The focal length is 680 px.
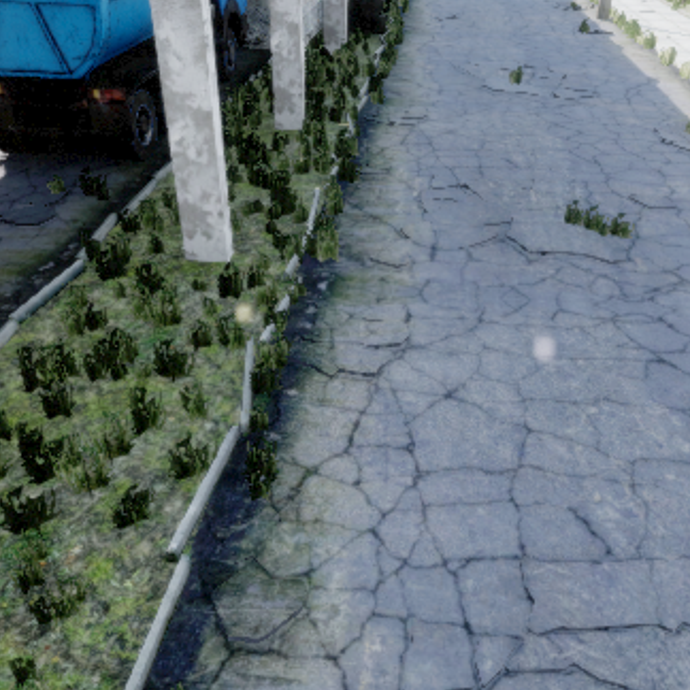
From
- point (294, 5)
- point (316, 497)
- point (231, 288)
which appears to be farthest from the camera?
point (294, 5)

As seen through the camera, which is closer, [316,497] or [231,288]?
[316,497]

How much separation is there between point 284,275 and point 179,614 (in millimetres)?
4931

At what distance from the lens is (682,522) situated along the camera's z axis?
19.1ft

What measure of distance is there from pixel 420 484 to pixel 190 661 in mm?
2401

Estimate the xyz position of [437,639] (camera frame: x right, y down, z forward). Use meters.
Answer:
(0.68, 2.11, 4.91)

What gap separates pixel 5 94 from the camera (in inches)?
469

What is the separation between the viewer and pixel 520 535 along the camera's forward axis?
5.71 m

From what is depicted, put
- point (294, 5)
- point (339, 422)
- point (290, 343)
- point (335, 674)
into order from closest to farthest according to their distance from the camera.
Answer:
1. point (335, 674)
2. point (339, 422)
3. point (290, 343)
4. point (294, 5)

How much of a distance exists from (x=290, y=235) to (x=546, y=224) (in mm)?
4038

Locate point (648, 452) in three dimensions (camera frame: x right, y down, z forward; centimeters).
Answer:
(295, 104, 651)

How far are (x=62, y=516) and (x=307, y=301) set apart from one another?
399 cm

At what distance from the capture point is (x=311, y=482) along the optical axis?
6.21 metres

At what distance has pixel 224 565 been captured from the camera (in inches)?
215

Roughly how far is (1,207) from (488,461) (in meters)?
8.86

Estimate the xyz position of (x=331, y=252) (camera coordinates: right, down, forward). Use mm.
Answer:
(-175, -1324, 9665)

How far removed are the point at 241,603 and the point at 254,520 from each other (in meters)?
0.77

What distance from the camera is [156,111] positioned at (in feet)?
43.9

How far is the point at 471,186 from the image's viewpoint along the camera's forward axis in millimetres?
11738

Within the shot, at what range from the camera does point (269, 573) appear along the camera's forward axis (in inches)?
213

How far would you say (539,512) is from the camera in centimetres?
592

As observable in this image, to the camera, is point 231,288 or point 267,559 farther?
point 231,288

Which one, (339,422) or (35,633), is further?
(339,422)
